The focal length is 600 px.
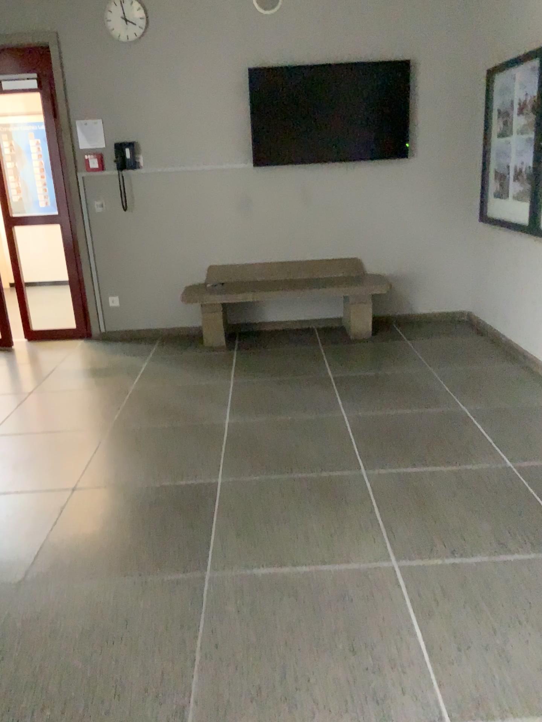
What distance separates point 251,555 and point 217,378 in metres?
2.01

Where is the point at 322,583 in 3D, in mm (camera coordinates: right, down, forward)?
(183, 811, 2107)

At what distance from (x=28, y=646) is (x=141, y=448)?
1376 millimetres

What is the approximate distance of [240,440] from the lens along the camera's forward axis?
3.24 metres

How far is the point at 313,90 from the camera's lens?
473 cm

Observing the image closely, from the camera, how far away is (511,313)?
4387mm

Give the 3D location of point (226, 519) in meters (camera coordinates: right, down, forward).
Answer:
(-0.19, 0.70, 2.53)

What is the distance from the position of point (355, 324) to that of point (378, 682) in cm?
325

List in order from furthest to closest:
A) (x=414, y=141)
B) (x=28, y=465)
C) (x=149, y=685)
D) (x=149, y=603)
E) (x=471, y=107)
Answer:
(x=414, y=141), (x=471, y=107), (x=28, y=465), (x=149, y=603), (x=149, y=685)

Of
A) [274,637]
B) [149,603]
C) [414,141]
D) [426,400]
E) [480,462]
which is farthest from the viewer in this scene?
[414,141]

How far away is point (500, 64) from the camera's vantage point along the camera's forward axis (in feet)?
13.8

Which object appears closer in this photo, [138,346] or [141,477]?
[141,477]

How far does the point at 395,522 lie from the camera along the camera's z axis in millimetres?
2438

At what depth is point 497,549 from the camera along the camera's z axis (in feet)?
7.33

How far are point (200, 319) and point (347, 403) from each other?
5.87 feet

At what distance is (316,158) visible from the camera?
192 inches

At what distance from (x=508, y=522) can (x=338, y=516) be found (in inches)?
26.6

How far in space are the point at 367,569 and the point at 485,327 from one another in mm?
3112

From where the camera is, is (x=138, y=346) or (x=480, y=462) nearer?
(x=480, y=462)

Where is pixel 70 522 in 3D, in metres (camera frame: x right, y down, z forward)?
(-0.85, 0.72, 2.55)

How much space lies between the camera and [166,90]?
4.86 metres

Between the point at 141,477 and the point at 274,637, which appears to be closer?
the point at 274,637

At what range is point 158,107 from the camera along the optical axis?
4.90 metres
